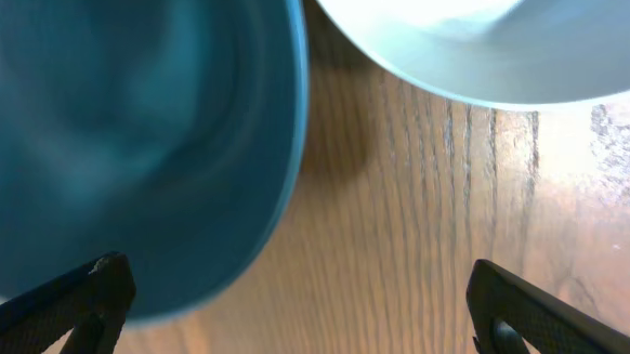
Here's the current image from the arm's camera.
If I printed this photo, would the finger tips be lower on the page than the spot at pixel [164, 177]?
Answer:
Yes.
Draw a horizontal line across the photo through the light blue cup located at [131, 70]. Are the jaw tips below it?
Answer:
Yes.
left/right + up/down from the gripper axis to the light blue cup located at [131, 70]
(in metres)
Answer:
Move 0.071 m to the left and 0.043 m up.
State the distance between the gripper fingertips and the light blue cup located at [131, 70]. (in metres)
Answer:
It measures 0.115 m.
